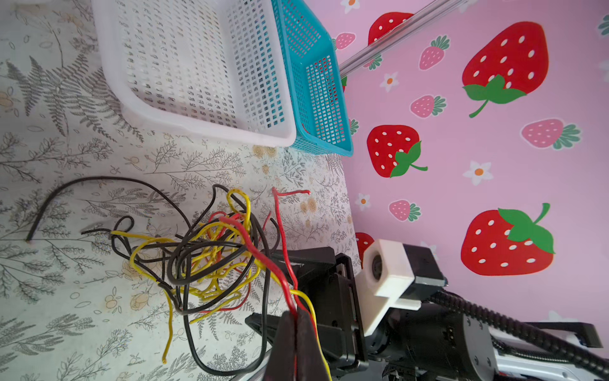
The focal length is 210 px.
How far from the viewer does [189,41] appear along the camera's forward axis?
0.36 m

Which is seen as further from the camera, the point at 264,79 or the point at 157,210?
the point at 264,79

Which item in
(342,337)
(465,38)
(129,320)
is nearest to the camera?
(342,337)

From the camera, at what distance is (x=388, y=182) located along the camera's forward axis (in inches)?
29.23

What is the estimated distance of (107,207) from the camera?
0.24m

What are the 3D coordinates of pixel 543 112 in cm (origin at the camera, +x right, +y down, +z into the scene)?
(60.1, -20.0, 51.7)

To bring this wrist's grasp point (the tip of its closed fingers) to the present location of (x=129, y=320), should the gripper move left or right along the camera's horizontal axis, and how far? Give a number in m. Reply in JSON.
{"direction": "left", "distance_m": 0.186}

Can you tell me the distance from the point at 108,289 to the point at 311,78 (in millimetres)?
661

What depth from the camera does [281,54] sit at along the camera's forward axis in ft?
1.28

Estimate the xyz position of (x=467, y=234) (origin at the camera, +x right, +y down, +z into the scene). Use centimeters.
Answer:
(49.2, 9.2, 60.8)

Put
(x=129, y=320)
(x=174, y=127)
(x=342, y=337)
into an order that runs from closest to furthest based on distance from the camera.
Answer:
(x=342, y=337), (x=174, y=127), (x=129, y=320)

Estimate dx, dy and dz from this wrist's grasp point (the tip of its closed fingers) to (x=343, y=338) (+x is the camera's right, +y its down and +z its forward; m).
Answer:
(0.040, 0.054, 0.079)

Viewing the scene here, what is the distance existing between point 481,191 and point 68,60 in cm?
85.6

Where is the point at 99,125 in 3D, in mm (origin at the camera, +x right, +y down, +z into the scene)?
(-232, -83, 252)

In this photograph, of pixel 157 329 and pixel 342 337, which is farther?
pixel 157 329

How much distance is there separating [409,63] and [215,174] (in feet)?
2.37

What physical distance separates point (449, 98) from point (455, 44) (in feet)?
0.48

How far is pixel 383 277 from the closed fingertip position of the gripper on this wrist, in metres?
0.08

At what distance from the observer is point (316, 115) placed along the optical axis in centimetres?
64.6

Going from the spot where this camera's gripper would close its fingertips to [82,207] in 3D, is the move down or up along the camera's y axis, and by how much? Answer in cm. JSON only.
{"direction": "up", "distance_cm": 4.4}

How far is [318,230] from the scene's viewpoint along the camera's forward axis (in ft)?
1.87

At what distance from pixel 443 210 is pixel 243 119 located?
621 mm

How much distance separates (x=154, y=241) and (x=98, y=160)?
107 mm

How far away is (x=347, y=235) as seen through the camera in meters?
0.70

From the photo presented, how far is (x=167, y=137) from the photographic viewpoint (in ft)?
1.02

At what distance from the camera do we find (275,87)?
38.9 cm
